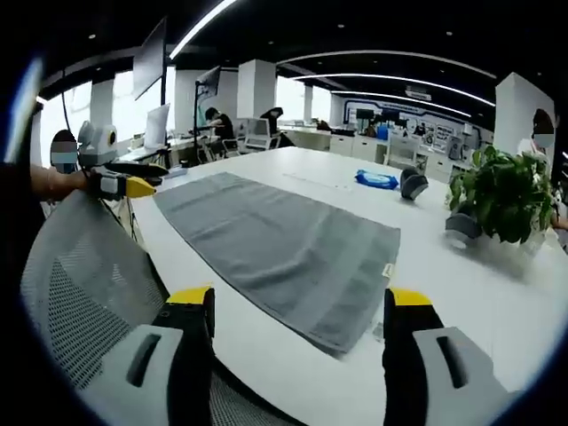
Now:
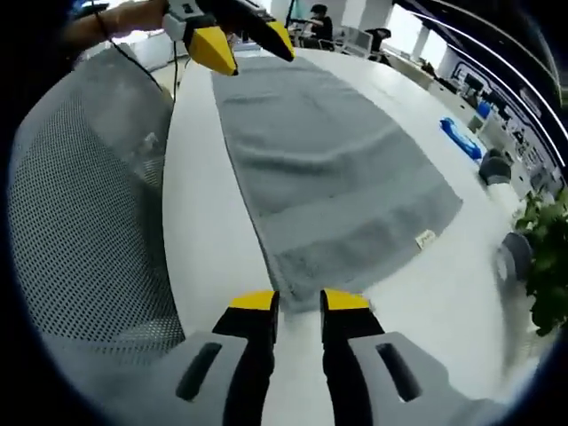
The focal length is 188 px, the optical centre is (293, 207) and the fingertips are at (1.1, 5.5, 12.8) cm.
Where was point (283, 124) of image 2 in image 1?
[252, 246]
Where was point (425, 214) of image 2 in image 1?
[379, 256]
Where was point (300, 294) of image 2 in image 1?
[340, 343]
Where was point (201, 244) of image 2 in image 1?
[256, 352]
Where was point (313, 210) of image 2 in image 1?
[312, 296]
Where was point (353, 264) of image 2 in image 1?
[354, 311]
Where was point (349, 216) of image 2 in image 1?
[334, 287]
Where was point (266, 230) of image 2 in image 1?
[294, 322]
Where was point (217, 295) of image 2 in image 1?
[291, 374]
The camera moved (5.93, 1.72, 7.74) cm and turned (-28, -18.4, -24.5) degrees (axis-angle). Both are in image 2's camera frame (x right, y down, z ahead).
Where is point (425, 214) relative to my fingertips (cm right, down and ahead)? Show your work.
Same point in image 1: (379, 256)
Lens distortion: too large to triangulate
Depth by eye ≈ 20.8 cm
Right of the camera ≈ 17.7 cm
Down from the camera ≈ 1.0 cm
Offset = (right, down, depth) - fingertips = (17.7, 1.0, 20.8) - (1.1, 5.5, 12.8) = (16.6, -4.5, 8.0) cm
Is that point where the fingertips would close? no
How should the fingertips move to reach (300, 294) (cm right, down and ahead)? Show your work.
Same point in image 1: (340, 343)
Lens distortion: too large to triangulate
Depth by eye ≈ 14.3 cm
Right of the camera ≈ 0.5 cm
Down from the camera ≈ 7.2 cm
Offset = (right, down, depth) - fingertips = (0.5, 7.2, 14.3) - (1.1, 5.5, 12.8) = (-0.6, 1.7, 1.5) cm
Is that point where the fingertips would close? no
